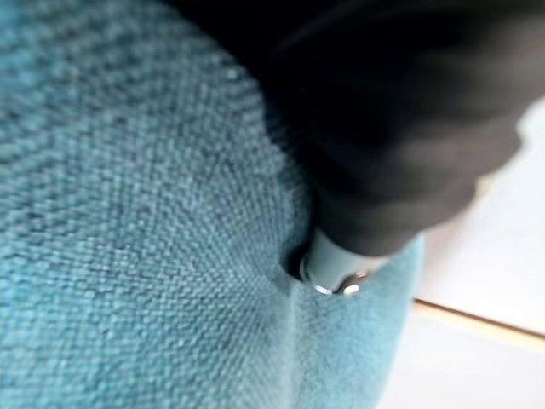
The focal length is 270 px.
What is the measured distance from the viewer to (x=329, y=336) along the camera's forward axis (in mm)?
113

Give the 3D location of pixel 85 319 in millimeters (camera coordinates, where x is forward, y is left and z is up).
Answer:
(60, 43, -22)

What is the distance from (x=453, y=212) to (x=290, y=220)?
4.6 centimetres

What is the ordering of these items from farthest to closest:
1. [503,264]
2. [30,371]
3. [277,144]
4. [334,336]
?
[503,264] → [334,336] → [277,144] → [30,371]

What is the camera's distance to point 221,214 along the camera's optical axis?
2.86 inches

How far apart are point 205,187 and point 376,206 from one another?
0.148 ft

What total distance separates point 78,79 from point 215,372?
0.07 m

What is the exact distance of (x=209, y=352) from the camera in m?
0.07

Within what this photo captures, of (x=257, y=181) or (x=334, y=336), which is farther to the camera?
(x=334, y=336)

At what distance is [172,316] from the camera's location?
69mm

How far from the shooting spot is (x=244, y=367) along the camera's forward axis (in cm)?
7.8

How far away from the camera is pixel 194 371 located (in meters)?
0.07

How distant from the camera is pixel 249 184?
7.5cm

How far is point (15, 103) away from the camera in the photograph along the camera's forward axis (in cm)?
4.6

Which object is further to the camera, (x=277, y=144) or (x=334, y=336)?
(x=334, y=336)

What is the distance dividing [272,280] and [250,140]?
0.150ft

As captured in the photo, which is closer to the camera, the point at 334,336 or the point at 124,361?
the point at 124,361

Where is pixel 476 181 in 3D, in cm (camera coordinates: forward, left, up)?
(6.6, -4.9, 1.0)

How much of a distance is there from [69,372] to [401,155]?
0.09 m

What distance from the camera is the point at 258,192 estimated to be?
0.08 m

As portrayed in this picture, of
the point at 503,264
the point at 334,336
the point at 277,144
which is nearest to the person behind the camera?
the point at 277,144

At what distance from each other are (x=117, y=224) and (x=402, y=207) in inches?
2.74

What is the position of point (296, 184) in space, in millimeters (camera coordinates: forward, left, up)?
(84, -6, 11)
